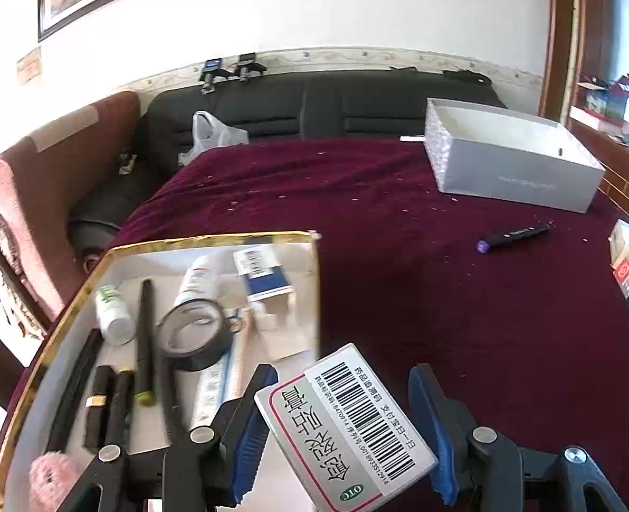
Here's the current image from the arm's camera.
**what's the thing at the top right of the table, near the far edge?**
it's an open, empty-looking box in a whitish grey colour.

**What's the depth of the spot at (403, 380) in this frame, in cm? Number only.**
21.6

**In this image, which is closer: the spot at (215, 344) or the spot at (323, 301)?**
spot at (215, 344)

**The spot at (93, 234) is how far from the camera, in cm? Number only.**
107.9

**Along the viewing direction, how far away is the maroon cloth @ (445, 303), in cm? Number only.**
27.7

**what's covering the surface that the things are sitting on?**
they're on a dark maroon cloth spread over the surface.

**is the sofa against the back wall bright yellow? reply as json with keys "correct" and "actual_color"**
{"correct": false, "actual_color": "black"}

